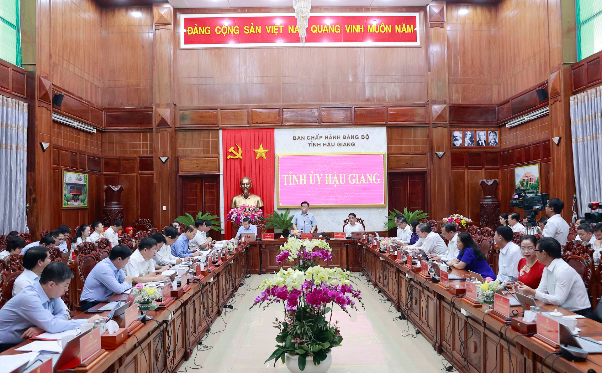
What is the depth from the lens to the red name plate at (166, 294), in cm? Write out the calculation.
Edges: (166, 283), (165, 305)
Actual span across the line of sight ≈ 16.7 cm
Span in the image = √((166 − 165)² + (305 − 283)²) = 22 px
Focal length ≈ 390 px
Distance = focal length × actual span ÷ span in the image = 390 × 16.7 ÷ 22 = 296.0 cm
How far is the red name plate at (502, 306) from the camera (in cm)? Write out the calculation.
Edges: (495, 293), (509, 317)
Actual span across the line of sight ≈ 17.3 cm
Span in the image = √((509 − 495)² + (317 − 293)²) = 28 px
Distance = focal length × actual span ÷ span in the image = 390 × 17.3 ÷ 28 = 241.0 cm
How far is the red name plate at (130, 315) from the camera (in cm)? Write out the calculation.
Edges: (137, 303), (123, 327)
Actual span across the line of sight ≈ 16.4 cm
Span in the image = √((137 − 123)² + (327 − 303)²) = 28 px
Distance = focal length × actual span ÷ span in the image = 390 × 16.4 ÷ 28 = 228.4 cm
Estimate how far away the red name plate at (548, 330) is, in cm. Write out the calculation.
Edges: (537, 313), (558, 344)
Actual span across the line of sight ≈ 18.8 cm
Span in the image = √((558 − 537)² + (344 − 313)²) = 37 px
Distance = focal length × actual span ÷ span in the image = 390 × 18.8 ÷ 37 = 198.2 cm
